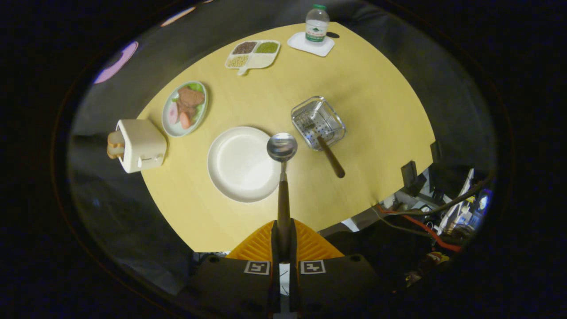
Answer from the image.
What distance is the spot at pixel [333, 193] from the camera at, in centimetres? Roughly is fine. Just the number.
36
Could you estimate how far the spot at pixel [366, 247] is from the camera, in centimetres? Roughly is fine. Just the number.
31
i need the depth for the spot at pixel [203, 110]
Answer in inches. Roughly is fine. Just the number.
13
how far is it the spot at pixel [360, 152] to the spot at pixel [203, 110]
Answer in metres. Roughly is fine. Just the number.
0.44
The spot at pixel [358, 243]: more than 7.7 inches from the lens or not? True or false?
true
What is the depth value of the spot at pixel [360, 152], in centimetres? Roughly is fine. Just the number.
34
